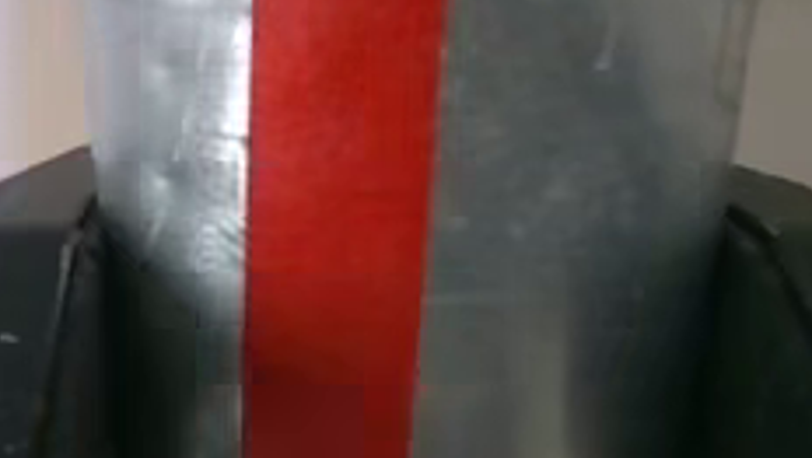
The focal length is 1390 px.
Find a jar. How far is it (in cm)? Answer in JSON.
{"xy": [407, 106], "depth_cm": 6.8}
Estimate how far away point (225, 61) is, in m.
0.070
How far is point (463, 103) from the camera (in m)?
0.068
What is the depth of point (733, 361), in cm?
7.9
